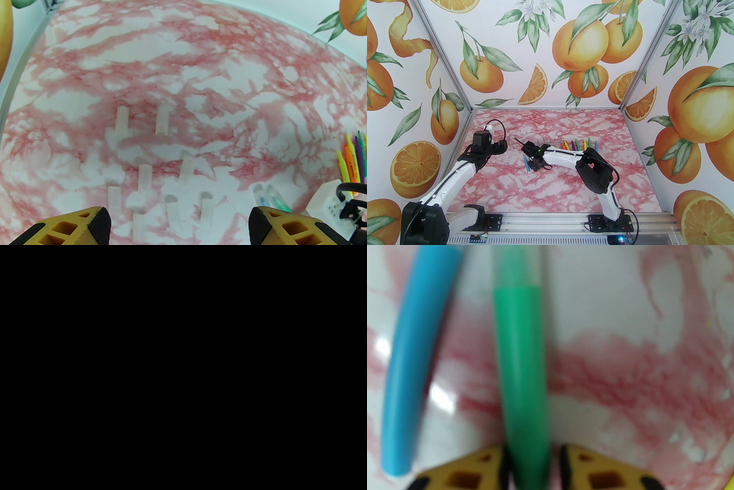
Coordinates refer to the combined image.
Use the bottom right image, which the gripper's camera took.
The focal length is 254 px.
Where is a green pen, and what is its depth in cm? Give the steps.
Pixel: (519, 362)
Opposite edges: (496, 347), (544, 345)
Size in pixels = sqrt((544 - 496)^2 + (347 - 345)^2) = 48 px
Real size: about 1.5 cm
Depth = focal length * real size / size in pixels = 254 * 1.5 / 48 = 7.9 cm
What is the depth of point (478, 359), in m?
0.087
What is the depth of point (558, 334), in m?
0.087
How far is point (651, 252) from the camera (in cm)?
8.4
